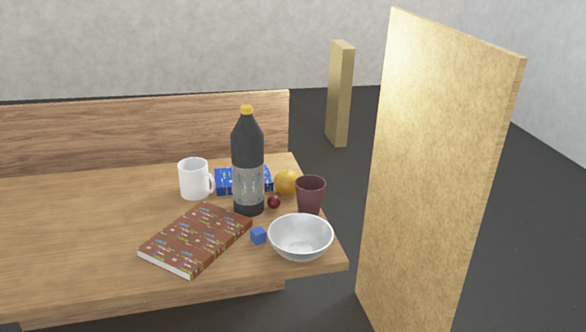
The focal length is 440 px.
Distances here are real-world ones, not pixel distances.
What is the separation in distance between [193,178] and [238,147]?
212 mm

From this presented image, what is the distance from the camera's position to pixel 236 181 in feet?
3.886

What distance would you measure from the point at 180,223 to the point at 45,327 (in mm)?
1092

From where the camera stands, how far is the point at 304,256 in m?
1.019

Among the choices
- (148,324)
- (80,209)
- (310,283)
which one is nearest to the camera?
(80,209)

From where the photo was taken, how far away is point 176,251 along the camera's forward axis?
41.81 inches

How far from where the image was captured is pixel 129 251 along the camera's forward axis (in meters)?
1.092

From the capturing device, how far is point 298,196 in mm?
1214

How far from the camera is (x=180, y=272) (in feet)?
3.328

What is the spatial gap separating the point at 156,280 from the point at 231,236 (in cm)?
20.6

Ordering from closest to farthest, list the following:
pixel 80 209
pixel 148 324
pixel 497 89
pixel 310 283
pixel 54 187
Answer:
pixel 497 89 → pixel 80 209 → pixel 54 187 → pixel 148 324 → pixel 310 283

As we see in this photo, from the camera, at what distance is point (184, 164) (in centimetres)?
131.3

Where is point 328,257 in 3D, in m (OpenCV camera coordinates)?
(0.088, 0.226, 1.092)

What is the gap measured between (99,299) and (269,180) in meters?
0.576

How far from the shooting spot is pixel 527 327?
6.159 ft

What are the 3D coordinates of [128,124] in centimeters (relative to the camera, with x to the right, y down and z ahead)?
(-55.5, -14.1, 148.8)

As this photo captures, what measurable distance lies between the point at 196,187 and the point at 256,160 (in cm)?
23.4

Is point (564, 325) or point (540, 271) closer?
point (564, 325)

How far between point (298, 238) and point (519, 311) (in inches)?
53.30

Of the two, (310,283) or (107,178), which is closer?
(107,178)

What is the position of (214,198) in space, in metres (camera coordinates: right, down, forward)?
(-0.232, 0.095, 1.310)

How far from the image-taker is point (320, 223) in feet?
3.727
